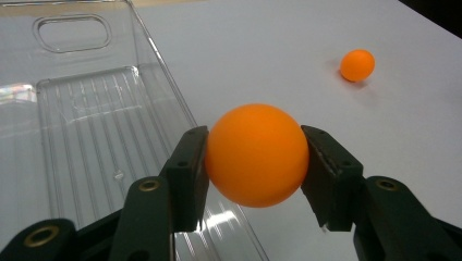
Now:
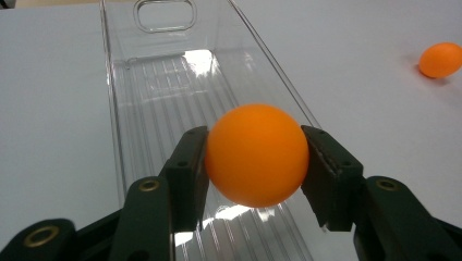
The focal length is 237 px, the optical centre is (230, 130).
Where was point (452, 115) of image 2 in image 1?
[368, 116]
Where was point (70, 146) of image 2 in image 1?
out of view
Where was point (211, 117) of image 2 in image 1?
[133, 140]
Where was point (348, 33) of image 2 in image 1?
[278, 40]
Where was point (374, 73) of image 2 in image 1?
[301, 80]
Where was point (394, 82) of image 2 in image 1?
[320, 87]
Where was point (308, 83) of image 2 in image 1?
[237, 94]
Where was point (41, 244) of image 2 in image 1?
on the gripper
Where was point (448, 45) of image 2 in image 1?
[361, 51]
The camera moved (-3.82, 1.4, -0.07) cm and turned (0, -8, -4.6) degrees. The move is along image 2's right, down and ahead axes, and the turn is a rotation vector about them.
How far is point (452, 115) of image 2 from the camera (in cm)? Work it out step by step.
In image 1: (368, 116)
Lens distortion: small
Corrected for the turn = (368, 116) rotated by (0, 8, 4.6) degrees = (417, 128)
Parallax in x = 417 - 452 = -35 px
Pixels from centre = 417 - 230 = 187 px
Depth = (focal length * move right - pixels from centre * move ahead) / parallax = (237 * (-3.82) - 187 * (-0.07)) / (-35) = (-905.34 - (-13.09)) / (-35) = -892.25 / (-35) = 25.5 cm
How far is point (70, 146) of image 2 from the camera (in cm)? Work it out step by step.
In image 1: out of view, so can't triangulate
Depth: about 18.0 cm
